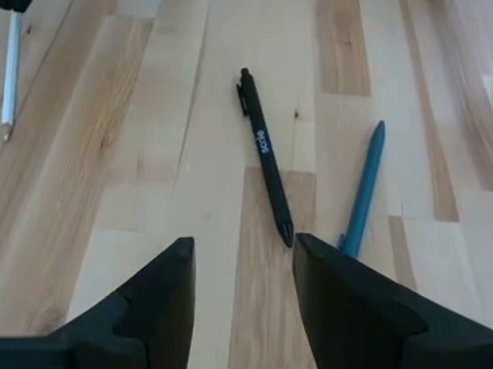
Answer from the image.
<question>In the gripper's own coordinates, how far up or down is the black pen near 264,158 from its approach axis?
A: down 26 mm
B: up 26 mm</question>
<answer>A</answer>
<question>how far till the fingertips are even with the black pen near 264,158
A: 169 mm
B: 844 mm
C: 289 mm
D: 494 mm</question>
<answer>A</answer>
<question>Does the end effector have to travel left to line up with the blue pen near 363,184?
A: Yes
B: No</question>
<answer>B</answer>
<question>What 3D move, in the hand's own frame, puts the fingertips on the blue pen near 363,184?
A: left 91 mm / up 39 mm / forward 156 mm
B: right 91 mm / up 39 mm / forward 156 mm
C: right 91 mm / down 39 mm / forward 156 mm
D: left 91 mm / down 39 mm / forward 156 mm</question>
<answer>C</answer>
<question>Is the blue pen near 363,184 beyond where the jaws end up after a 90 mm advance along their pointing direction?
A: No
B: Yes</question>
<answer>B</answer>
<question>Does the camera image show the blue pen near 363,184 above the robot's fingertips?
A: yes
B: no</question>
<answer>A</answer>
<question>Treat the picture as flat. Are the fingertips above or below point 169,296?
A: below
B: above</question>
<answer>B</answer>
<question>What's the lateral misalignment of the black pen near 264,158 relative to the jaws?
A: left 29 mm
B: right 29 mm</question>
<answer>B</answer>
